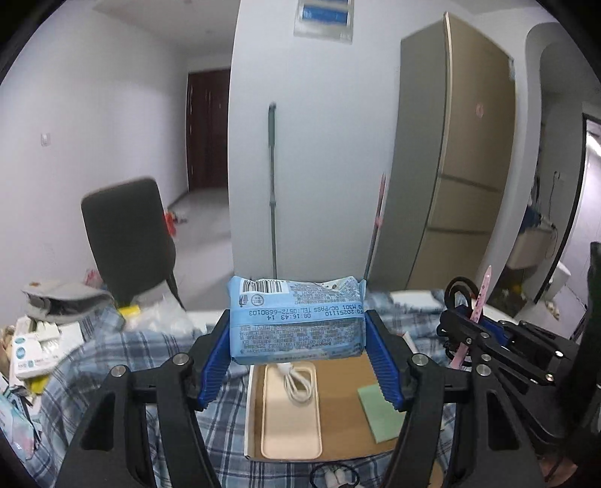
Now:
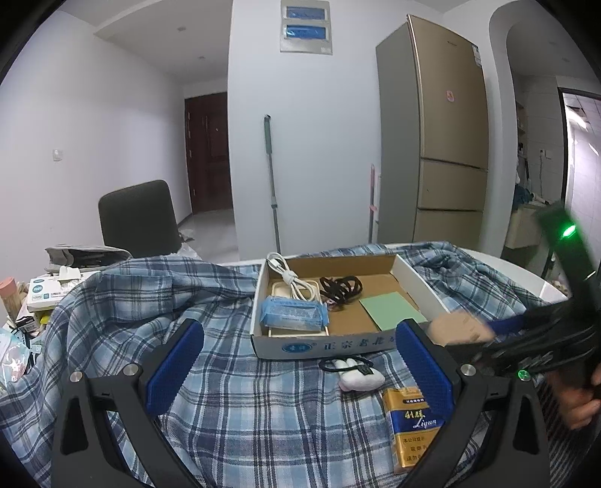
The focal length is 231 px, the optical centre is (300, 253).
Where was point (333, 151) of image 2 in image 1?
[342, 149]
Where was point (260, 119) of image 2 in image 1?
[264, 107]
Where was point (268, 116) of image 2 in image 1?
[273, 106]
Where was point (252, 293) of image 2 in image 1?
[243, 376]
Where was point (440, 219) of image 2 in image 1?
[448, 240]
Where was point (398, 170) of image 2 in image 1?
[410, 180]
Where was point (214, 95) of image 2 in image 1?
[219, 72]
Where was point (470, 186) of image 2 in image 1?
[483, 208]
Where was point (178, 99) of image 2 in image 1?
[181, 73]
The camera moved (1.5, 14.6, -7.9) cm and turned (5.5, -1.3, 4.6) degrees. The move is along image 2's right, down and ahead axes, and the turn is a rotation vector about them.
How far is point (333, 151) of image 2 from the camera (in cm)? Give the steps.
Same point in image 1: (342, 149)
Lens distortion: too large to triangulate
Depth ≈ 131.7 cm
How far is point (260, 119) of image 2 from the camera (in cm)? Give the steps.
Same point in image 1: (264, 107)
Lens distortion: too large to triangulate
Depth ≈ 118.9 cm
